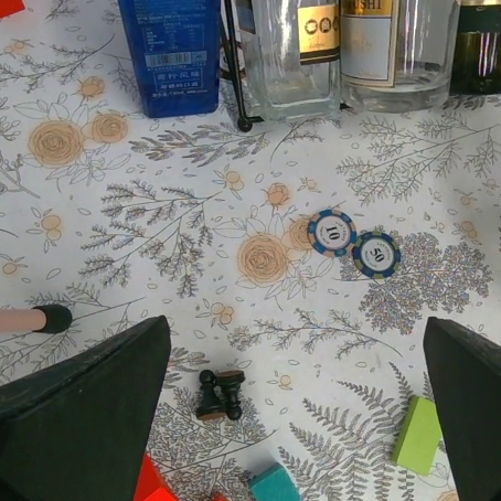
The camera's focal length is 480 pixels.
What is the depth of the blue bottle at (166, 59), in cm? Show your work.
True size ≈ 5.8 cm
Opposite edges: (131, 59), (219, 59)
Size in the image = 219 − 131 = 88 px
Depth = focal length × true size / size in the image = 480 × 5.8 / 88 = 31.6 cm
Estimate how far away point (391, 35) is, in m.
0.328
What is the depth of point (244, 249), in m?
0.366
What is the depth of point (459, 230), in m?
0.405
